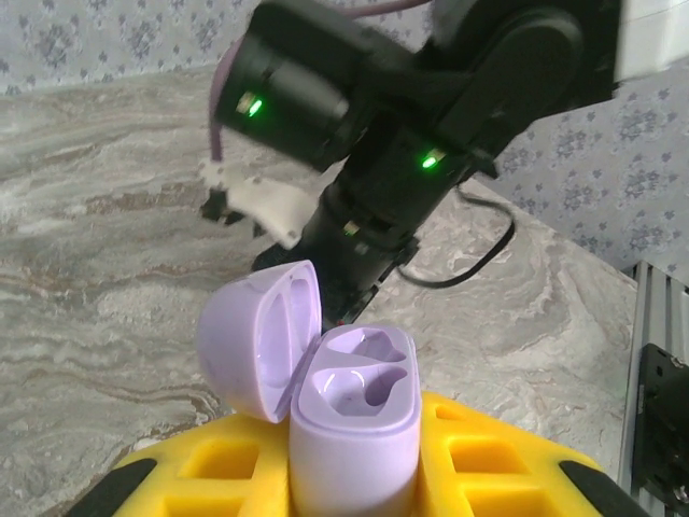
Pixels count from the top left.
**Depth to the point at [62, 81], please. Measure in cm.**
52.7 centimetres

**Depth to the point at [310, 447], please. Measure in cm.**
5.9 centimetres

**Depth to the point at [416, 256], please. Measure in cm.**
48.4 centimetres

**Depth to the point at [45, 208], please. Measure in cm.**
36.7 centimetres

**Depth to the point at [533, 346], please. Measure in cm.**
44.0 centimetres

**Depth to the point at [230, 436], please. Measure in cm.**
6.8 centimetres

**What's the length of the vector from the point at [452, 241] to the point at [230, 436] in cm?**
48.7 centimetres

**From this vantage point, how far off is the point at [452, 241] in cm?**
52.9 centimetres

